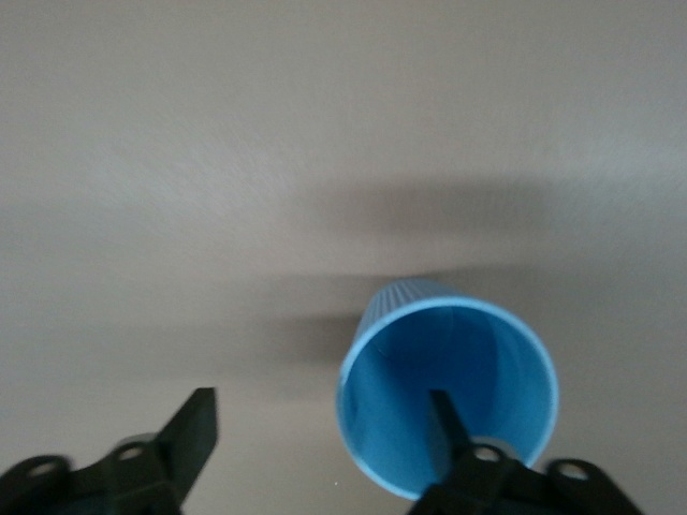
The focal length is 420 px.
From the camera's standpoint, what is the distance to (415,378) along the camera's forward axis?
0.779 feet

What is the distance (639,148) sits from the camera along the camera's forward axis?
228 mm

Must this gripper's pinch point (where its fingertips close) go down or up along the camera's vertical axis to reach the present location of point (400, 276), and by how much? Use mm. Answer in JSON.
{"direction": "up", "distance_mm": 54}

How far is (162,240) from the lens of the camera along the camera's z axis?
0.24 m

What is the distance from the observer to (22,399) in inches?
10.12

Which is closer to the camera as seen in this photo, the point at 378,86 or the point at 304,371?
the point at 378,86

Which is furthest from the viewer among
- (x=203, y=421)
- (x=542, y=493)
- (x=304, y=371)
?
(x=304, y=371)

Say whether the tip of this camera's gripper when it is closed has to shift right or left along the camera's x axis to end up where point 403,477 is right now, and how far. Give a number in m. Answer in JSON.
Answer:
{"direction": "right", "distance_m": 0.031}

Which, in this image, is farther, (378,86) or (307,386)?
(307,386)

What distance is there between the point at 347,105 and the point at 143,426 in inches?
9.06

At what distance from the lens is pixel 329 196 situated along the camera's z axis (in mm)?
235

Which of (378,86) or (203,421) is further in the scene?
(378,86)

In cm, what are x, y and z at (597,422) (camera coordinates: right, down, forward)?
(15.5, 9.9, 25.5)

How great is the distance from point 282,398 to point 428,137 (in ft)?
0.58

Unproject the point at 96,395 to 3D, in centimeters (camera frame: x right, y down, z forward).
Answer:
(-15.6, 8.3, 25.6)

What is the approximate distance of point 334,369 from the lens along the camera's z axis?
0.25 metres

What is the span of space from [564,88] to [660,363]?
0.17 meters

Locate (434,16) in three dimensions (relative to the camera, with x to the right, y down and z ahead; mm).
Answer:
(46, -130, 219)

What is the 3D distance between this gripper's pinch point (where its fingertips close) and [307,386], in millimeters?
91

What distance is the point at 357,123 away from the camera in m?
0.23

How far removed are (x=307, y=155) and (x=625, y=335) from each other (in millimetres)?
215

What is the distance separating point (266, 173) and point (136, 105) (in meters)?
0.08

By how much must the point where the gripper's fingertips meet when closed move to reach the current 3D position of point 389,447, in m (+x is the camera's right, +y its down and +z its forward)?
(0.028, 0.013, 0.004)

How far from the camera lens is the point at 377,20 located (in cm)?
21.9

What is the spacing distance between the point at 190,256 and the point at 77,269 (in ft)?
0.22

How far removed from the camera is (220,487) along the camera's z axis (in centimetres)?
26.5

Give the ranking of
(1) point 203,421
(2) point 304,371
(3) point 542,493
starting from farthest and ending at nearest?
1. (2) point 304,371
2. (1) point 203,421
3. (3) point 542,493
